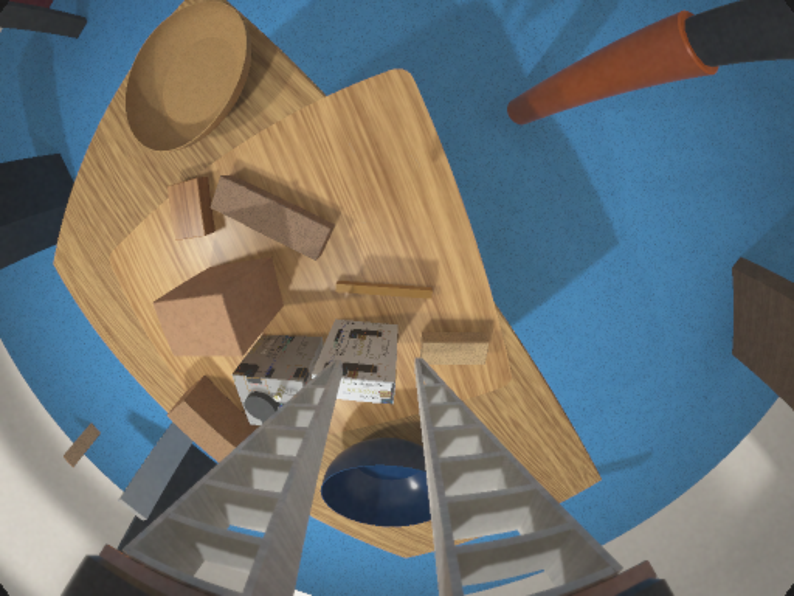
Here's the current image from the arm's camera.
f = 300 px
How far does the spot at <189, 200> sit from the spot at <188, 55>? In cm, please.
16 centimeters
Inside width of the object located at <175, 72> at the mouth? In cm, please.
15 centimeters
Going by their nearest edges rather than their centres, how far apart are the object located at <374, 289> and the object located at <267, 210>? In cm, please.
3 centimeters
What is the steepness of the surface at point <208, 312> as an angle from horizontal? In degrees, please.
0°
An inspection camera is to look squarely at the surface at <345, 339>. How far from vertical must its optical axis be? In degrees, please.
90°
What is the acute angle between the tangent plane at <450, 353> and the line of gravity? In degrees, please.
90°
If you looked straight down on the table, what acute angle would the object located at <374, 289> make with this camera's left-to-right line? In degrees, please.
4°
